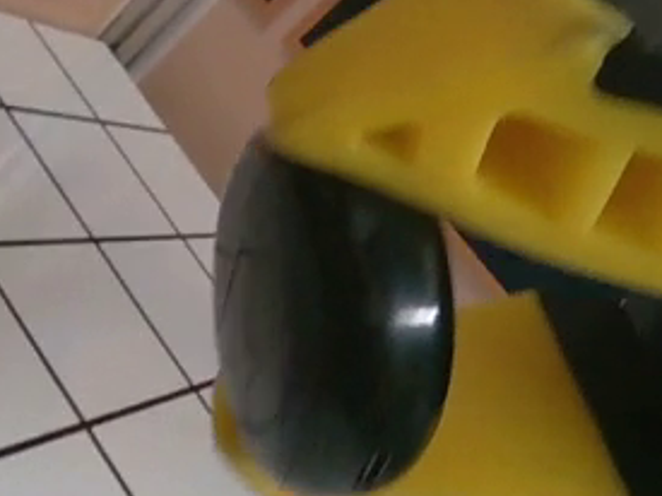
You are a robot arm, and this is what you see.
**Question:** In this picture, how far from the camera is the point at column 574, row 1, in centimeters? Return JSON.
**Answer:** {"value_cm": 9.5}

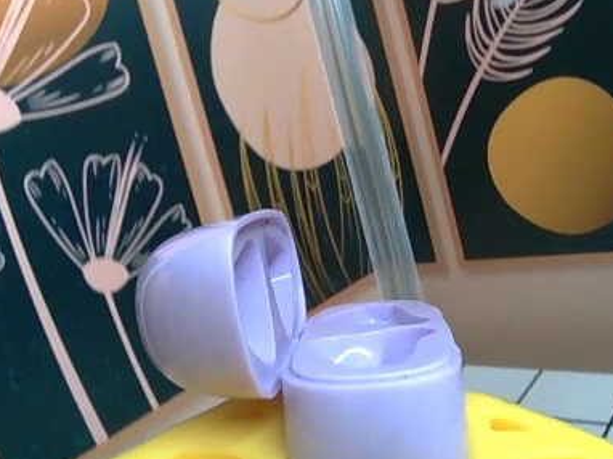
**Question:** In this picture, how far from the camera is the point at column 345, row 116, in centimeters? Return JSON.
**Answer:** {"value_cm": 83.2}

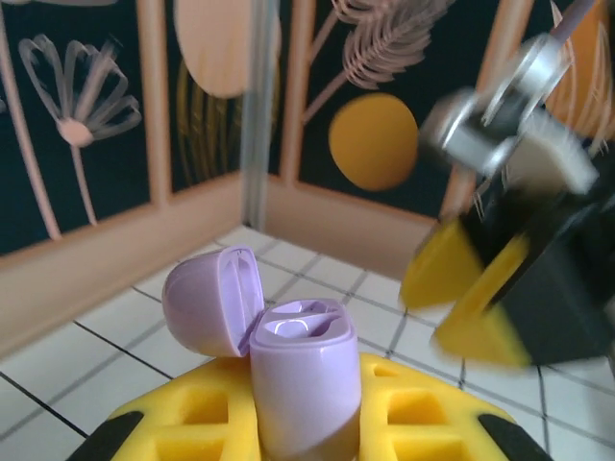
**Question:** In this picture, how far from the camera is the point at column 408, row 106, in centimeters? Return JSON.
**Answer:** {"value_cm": 67.3}

